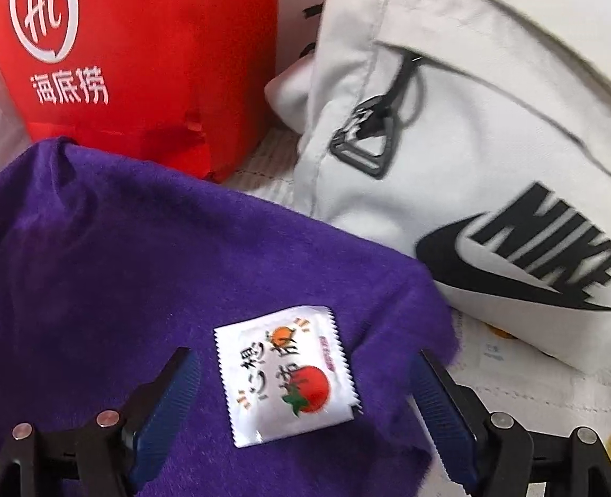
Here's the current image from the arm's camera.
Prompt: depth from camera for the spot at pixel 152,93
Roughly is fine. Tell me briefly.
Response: Roughly 16 cm.

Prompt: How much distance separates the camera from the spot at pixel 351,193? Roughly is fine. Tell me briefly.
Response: I'd estimate 16 cm.

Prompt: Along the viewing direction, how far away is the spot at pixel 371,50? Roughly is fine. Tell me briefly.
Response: 14 cm, roughly.

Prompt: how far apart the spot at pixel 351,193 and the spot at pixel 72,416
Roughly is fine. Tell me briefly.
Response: Roughly 20 cm.

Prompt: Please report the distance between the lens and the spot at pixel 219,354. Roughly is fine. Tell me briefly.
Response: Close to 16 cm.

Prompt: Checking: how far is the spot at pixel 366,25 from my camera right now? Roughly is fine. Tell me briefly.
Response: The camera is 14 cm from the spot at pixel 366,25.

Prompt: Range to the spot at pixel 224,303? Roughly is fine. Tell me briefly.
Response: The spot at pixel 224,303 sits about 18 cm away.

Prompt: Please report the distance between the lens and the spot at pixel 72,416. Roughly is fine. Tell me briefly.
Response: Maybe 13 cm.

